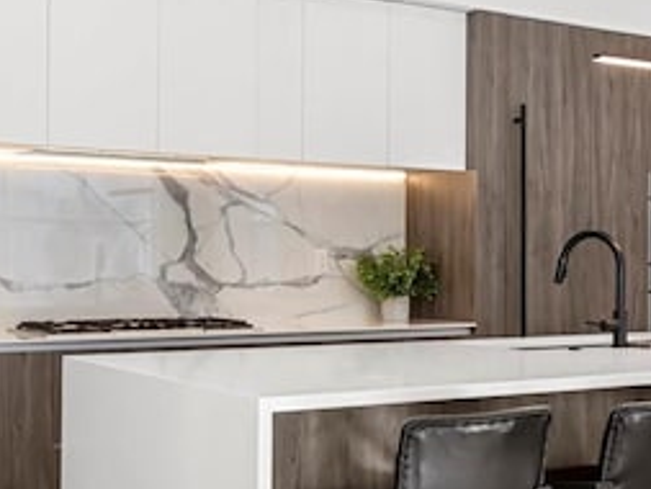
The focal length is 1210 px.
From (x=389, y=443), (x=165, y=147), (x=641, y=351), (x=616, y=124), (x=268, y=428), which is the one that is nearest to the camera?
(x=268, y=428)

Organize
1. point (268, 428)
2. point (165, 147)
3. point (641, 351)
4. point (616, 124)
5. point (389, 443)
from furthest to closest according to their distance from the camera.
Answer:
point (616, 124), point (165, 147), point (641, 351), point (389, 443), point (268, 428)

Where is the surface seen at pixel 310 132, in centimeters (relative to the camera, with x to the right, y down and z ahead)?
(-6, -49, 538)

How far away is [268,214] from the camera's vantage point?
228 inches

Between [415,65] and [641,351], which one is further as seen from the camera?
[415,65]

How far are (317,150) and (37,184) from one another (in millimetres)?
1193

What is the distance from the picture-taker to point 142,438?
294cm

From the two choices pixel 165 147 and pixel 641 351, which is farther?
pixel 165 147

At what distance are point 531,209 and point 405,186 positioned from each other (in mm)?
691

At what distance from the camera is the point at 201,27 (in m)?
5.12

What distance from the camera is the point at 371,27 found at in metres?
5.55

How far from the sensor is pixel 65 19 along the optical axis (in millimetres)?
4834

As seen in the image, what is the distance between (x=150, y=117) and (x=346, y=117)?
3.04 ft

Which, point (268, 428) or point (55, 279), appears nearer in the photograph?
point (268, 428)

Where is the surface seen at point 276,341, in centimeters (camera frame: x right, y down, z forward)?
(-20, 41, 515)

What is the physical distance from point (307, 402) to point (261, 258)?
3281mm

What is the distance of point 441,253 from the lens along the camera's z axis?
19.5 feet

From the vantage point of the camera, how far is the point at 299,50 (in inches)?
211

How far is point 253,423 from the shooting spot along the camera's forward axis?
2448 mm

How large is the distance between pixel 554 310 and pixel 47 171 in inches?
97.0

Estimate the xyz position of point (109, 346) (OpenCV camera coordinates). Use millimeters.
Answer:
(-822, 391, 4751)

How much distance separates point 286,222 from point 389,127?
2.26ft

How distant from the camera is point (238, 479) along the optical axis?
8.25 ft
